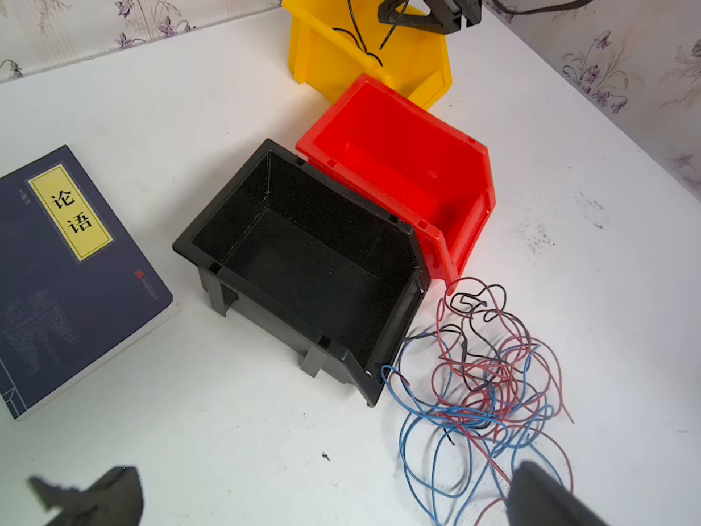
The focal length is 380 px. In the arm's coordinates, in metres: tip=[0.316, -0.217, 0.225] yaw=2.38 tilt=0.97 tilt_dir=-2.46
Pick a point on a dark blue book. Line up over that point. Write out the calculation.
Dark blue book: at (57, 292)
Where the gripper would land: (274, 483)
Error right in the picture ≈ -0.178 m
Error up in the picture ≈ 0.126 m
Picture right, in the arm's axes = (cos(yaw), sin(yaw)) = (cos(2.38), sin(2.38)) = (-0.724, 0.690)
Picture up, in the arm's axes = (-sin(yaw), cos(yaw)) = (-0.690, -0.724)
Move = error right × picture right + error up × picture up = -0.178 × (-0.724, 0.690) + 0.126 × (-0.690, -0.724) = (0.042, -0.214) m
Target = tip + move = (0.316, -0.217) + (0.042, -0.214) = (0.358, -0.431) m
Length of the move = √(0.042² + (-0.214)²) = 0.218 m
Lined up already (within 0.02 m)? 0.218 ≥ 0.02, so no
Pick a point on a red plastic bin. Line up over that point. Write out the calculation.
Red plastic bin: at (386, 149)
Where the gripper would land: (274, 483)
Error right in the picture ≈ 0.103 m
Error up in the picture ≈ 0.295 m
Picture right, in the arm's axes = (cos(yaw), sin(yaw)) = (cos(2.38), sin(2.38)) = (-0.724, 0.690)
Picture up, in the arm's axes = (-sin(yaw), cos(yaw)) = (-0.690, -0.724)
Move = error right × picture right + error up × picture up = 0.103 × (-0.724, 0.690) + 0.295 × (-0.690, -0.724) = (-0.278, -0.143) m
Target = tip + move = (0.316, -0.217) + (-0.278, -0.143) = (0.038, -0.360) m
Length of the move = √((-0.278)² + (-0.143)²) = 0.313 m
Lined up already (within 0.02 m)? 0.313 ≥ 0.02, so no
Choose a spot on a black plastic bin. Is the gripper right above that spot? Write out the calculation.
Black plastic bin: at (303, 256)
Where the gripper would land: (274, 483)
Error right in the picture ≈ 0.017 m
Error up in the picture ≈ 0.176 m
Picture right, in the arm's axes = (cos(yaw), sin(yaw)) = (cos(2.38), sin(2.38)) = (-0.724, 0.690)
Picture up, in the arm's axes = (-sin(yaw), cos(yaw)) = (-0.690, -0.724)
Move = error right × picture right + error up × picture up = 0.017 × (-0.724, 0.690) + 0.176 × (-0.690, -0.724) = (-0.134, -0.116) m
Target = tip + move = (0.316, -0.217) + (-0.134, -0.116) = (0.182, -0.333) m
Length of the move = √((-0.134)² + (-0.116)²) = 0.177 m
Lined up (within 0.02 m)? 0.177 ≥ 0.02, so no
